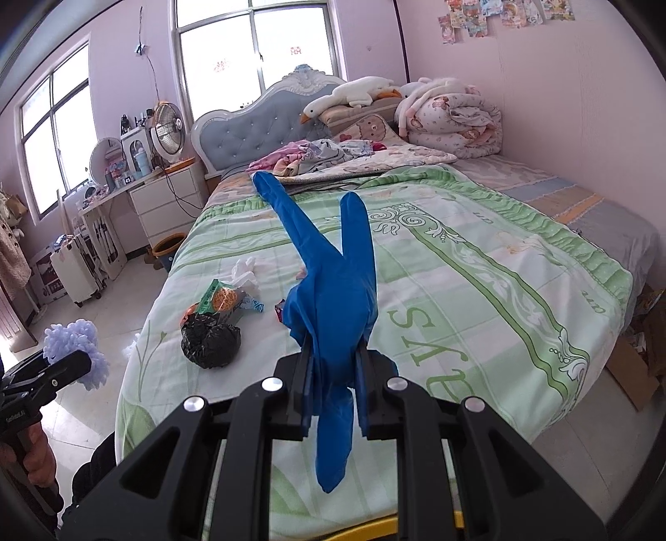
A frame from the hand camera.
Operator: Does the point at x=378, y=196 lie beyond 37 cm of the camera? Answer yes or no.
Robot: Yes
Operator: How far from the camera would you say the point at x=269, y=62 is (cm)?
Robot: 172.1 cm
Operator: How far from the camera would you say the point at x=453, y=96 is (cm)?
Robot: 107.6 cm
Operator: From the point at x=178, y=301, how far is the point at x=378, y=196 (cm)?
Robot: 63.4 cm
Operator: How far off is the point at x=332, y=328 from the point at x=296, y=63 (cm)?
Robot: 261.2 cm
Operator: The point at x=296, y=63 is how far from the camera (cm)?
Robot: 179.4 cm
